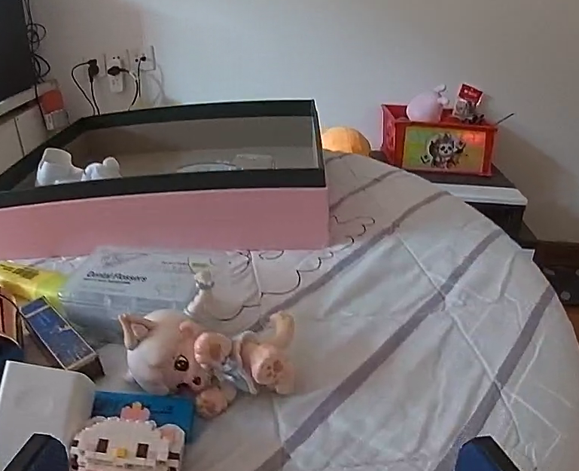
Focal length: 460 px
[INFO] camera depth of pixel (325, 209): 31.5 cm
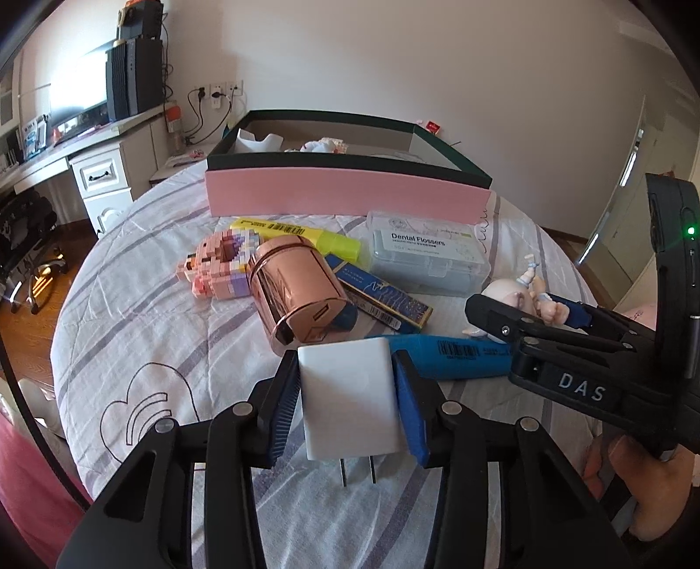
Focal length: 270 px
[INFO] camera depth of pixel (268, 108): 109.8 cm
